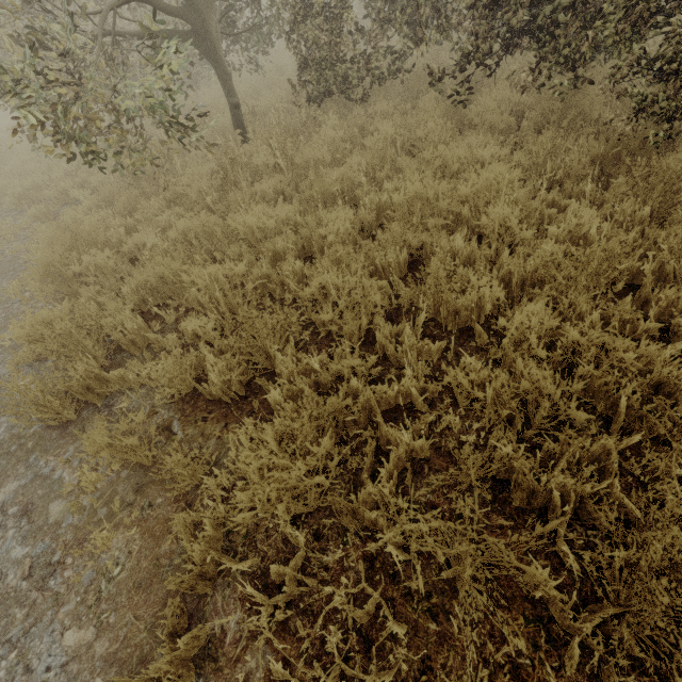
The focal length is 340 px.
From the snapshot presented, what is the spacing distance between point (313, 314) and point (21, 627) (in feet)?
9.60

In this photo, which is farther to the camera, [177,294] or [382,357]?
[177,294]

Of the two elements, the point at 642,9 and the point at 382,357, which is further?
the point at 642,9

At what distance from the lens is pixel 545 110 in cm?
526

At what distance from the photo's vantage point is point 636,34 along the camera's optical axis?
12.6 feet

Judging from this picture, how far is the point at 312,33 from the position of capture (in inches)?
257

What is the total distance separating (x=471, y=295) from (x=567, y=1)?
176 inches

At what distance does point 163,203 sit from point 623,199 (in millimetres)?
6567

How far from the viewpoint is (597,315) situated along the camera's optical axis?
2.54 meters

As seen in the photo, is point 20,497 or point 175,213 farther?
point 175,213

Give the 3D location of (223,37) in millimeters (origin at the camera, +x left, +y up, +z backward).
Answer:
(3046, 7842, -8820)

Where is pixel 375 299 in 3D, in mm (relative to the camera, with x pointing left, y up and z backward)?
(-284, 337, -2799)

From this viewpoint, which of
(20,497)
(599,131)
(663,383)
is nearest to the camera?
(663,383)

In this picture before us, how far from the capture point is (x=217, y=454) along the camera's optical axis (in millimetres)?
2744

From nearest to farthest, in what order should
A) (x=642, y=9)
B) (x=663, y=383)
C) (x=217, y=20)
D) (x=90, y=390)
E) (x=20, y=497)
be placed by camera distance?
1. (x=663, y=383)
2. (x=20, y=497)
3. (x=90, y=390)
4. (x=642, y=9)
5. (x=217, y=20)

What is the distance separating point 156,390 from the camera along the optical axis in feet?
10.9

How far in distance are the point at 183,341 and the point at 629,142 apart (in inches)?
213

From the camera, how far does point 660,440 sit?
7.26 feet

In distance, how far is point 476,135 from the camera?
544 cm

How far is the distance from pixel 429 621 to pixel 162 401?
253cm

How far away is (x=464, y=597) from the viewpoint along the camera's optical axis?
73.3 inches

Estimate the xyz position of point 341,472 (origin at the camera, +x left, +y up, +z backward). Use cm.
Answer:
(0, -95, -246)

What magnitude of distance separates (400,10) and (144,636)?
953 centimetres
